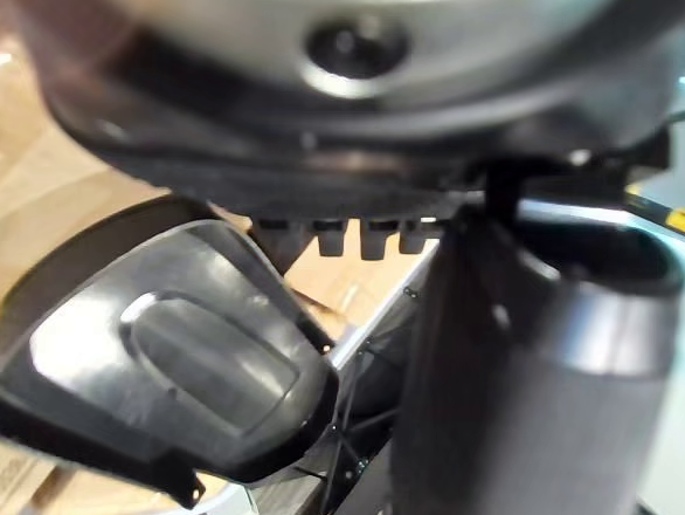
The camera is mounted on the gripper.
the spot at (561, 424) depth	42 mm.
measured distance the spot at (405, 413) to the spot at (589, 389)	36 mm.
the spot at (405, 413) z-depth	67 mm.
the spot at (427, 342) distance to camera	60 mm.
